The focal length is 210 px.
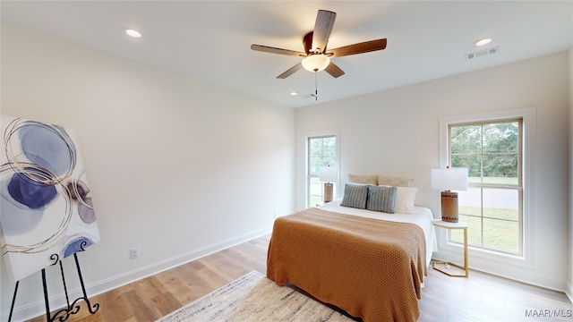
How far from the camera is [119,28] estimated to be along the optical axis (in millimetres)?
1879

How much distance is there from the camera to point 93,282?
221 cm

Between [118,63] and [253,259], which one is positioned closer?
[118,63]

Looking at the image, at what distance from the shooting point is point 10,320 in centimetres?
166

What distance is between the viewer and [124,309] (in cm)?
202

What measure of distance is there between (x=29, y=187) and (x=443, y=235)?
4.60m

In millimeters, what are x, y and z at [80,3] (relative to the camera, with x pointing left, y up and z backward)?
(1578, 1208, -1578)

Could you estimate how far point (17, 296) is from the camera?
5.98 feet

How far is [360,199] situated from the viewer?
3.09 metres

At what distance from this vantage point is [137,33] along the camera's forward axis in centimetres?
196

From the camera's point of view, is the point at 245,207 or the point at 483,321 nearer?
the point at 483,321

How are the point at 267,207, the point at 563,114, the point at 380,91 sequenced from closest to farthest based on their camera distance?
1. the point at 563,114
2. the point at 380,91
3. the point at 267,207

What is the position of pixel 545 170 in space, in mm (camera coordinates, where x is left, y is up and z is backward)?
(-2948, -107, -2348)

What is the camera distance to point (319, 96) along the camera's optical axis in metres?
3.88

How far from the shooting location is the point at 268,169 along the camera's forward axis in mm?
4223

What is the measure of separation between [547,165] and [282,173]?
12.3 feet

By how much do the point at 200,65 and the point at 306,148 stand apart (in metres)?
2.75

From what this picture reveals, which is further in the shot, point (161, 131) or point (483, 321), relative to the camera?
point (161, 131)

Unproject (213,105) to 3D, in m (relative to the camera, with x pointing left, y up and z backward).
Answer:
(1.17, 0.89, -3.30)

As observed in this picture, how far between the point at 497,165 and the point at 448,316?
6.70ft

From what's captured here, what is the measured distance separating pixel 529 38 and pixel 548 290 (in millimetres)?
2699

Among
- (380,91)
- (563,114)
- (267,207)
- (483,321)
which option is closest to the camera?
(483,321)

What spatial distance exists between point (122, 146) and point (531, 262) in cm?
498
